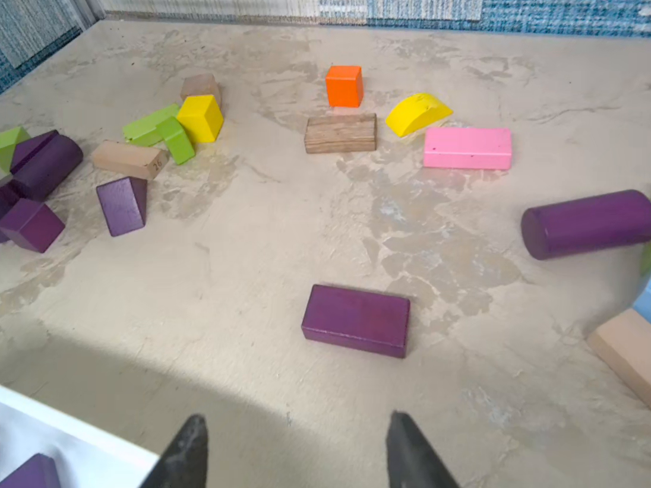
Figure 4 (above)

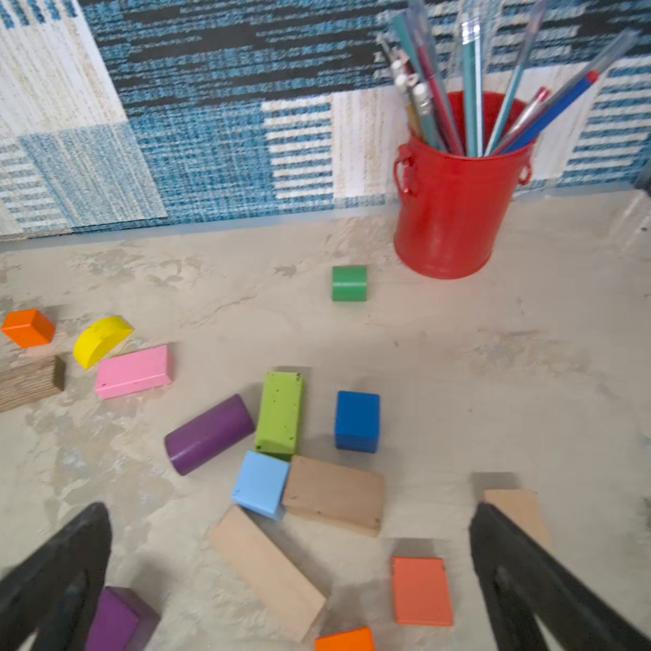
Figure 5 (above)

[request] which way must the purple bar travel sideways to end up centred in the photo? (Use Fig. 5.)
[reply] right
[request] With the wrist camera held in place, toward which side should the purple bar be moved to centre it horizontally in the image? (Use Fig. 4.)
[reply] right
